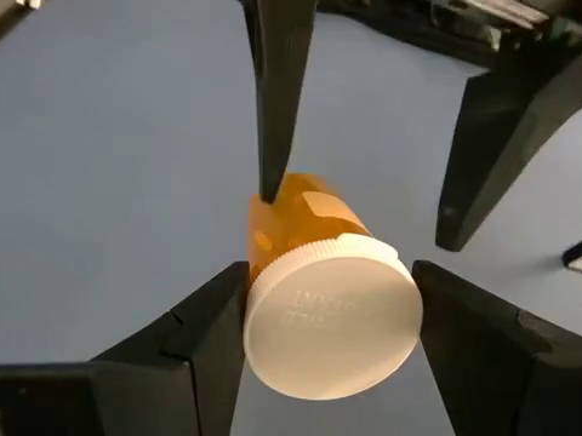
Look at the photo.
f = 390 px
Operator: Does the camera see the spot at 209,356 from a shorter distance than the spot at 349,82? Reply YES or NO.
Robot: YES
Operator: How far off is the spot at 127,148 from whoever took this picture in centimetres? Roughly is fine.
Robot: ~27 centimeters
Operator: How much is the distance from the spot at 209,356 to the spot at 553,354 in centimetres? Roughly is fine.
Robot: ~6 centimeters
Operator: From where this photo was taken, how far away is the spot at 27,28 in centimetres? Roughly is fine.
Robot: ~31 centimeters
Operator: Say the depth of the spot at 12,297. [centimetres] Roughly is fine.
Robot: ~20 centimeters
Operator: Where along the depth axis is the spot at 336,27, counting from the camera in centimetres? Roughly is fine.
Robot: ~39 centimeters
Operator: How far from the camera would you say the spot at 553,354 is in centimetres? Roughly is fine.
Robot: ~6 centimeters
